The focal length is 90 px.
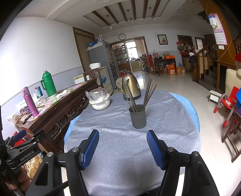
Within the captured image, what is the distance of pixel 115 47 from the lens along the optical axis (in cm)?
408.8

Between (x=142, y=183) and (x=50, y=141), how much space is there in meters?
0.584

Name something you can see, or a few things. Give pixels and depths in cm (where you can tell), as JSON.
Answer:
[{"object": "brass kettle", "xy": [132, 86]}, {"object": "dark grey utensil holder", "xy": [138, 117], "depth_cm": 41.4}]

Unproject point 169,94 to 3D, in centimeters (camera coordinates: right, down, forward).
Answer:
(38.6, -9.5, 68.4)

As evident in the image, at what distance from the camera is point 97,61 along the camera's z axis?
110.90 inches

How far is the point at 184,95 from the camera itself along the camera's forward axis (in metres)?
1.758

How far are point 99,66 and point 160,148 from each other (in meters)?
2.642

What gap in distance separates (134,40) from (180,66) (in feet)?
8.856

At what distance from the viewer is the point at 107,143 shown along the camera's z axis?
1.350ft

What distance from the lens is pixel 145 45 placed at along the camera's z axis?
376.4 centimetres

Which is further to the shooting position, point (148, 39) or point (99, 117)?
point (148, 39)

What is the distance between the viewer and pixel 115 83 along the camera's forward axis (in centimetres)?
314.5

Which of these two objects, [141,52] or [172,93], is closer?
[172,93]

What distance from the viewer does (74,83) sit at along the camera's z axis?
203.9 cm

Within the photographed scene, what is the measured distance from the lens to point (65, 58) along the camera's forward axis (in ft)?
5.657

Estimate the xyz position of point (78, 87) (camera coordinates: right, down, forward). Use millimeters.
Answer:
(-449, -196, 862)

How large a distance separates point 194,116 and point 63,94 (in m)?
1.008

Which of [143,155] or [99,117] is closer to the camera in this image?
[143,155]
